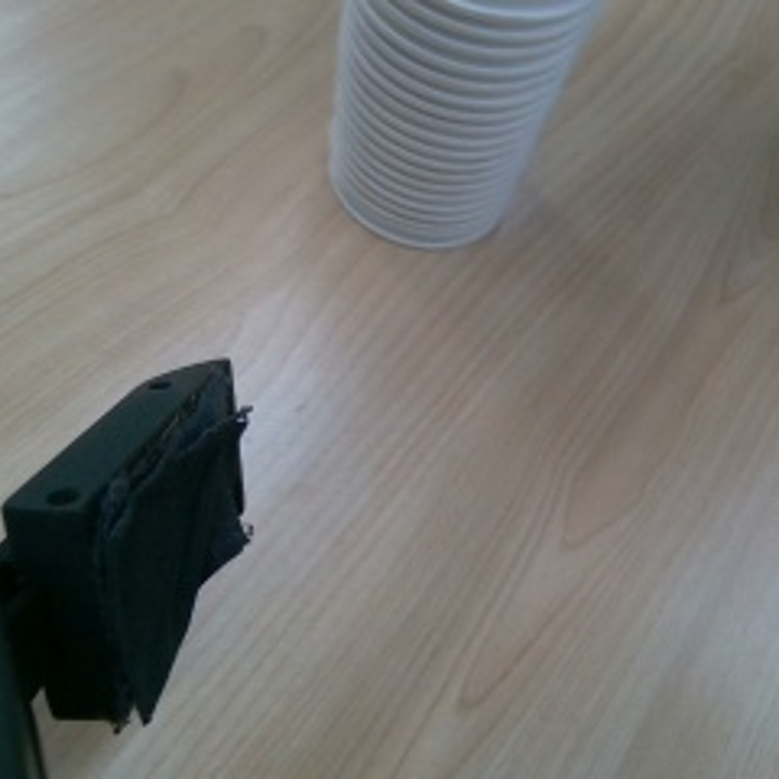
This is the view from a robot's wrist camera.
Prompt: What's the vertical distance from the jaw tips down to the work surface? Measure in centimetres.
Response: The drop is 11.7 centimetres.

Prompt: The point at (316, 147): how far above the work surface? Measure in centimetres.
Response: It's 0.0 centimetres up.

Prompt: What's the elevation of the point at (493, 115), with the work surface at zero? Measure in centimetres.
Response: Its height is 6.5 centimetres.

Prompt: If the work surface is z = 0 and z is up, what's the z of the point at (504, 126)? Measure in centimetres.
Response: Its height is 6.1 centimetres.

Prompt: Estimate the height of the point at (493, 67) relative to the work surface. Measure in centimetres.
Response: Its height is 8.2 centimetres.

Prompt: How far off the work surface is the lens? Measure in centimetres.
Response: It's 21.5 centimetres up.

